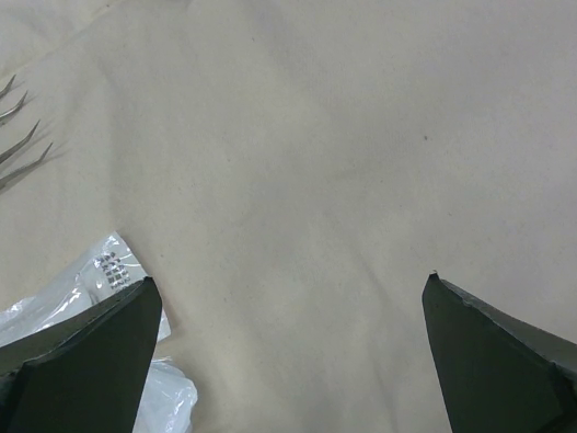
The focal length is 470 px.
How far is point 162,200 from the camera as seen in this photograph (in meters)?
0.25

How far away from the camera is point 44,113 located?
25.3 cm

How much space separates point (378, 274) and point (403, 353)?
0.04 metres

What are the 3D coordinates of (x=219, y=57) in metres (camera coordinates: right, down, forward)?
(-0.037, -0.085, 0.259)

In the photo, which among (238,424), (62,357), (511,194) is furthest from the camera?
(511,194)

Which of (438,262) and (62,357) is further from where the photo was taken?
(438,262)

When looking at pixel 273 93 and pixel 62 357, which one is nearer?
pixel 62 357

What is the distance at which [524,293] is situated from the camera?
0.791 ft

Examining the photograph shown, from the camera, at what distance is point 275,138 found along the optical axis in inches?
9.94

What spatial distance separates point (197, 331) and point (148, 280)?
10.2 cm

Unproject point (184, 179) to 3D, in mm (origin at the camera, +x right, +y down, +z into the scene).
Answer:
(-54, -19, 248)

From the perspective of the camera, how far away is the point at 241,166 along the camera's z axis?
0.25 m

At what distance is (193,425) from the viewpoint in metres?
0.23

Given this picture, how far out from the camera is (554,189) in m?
0.25

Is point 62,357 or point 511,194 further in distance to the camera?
point 511,194

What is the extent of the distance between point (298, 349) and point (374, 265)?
57 millimetres

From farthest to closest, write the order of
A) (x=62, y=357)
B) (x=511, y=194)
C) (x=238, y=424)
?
(x=511, y=194) → (x=238, y=424) → (x=62, y=357)

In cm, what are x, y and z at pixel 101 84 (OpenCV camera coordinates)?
(-10.0, -7.0, 25.6)

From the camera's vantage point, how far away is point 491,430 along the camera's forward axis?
3.83 inches

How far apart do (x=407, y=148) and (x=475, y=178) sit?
3.9 cm

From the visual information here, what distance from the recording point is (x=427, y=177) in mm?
250

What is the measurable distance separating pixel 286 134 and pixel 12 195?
0.477ft

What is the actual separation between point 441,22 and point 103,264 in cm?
22.3
